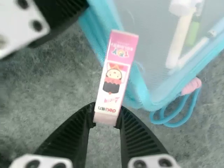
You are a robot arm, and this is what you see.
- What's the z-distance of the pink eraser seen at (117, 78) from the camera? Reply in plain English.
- Looking through the camera, the pink eraser seen at (117, 78) is about 4.5 inches away.
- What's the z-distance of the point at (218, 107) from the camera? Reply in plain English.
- Looking through the camera, the point at (218, 107) is about 9.4 inches away.
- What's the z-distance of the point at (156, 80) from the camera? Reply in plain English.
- Looking through the camera, the point at (156, 80) is about 8.6 inches away.
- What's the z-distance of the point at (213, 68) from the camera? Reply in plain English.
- Looking through the camera, the point at (213, 68) is about 8.9 inches away.
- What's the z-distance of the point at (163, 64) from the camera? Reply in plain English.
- Looking through the camera, the point at (163, 64) is about 8.5 inches away.
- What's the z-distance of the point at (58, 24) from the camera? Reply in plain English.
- Looking through the camera, the point at (58, 24) is about 4.1 inches away.
